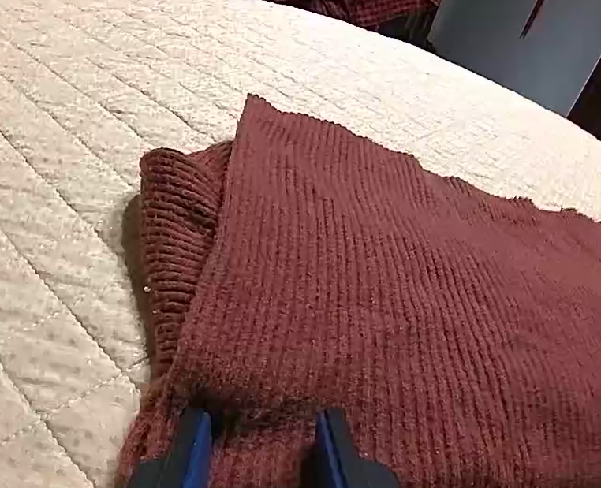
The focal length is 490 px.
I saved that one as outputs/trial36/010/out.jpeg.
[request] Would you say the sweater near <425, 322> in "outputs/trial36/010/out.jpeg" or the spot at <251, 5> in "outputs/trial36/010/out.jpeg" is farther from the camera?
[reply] the spot at <251, 5> in "outputs/trial36/010/out.jpeg"
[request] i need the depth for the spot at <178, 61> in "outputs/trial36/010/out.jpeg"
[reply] 0.317 m
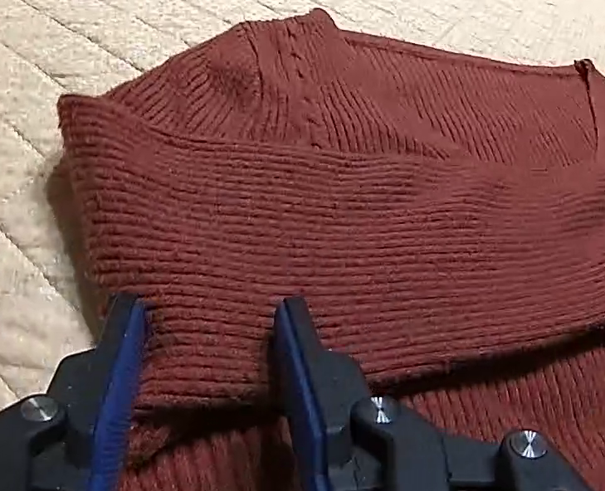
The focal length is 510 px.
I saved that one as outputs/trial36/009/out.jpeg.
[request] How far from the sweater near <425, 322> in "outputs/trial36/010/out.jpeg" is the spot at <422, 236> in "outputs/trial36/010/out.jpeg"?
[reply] 0.052 m
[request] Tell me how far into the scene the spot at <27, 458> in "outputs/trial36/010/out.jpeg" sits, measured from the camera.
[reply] 0.104 m
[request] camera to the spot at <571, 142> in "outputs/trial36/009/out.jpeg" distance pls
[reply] 0.229 m
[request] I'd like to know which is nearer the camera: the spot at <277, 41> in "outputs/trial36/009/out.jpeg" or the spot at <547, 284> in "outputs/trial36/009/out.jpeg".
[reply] the spot at <547, 284> in "outputs/trial36/009/out.jpeg"
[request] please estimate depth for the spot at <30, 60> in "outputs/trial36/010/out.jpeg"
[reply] 0.265 m
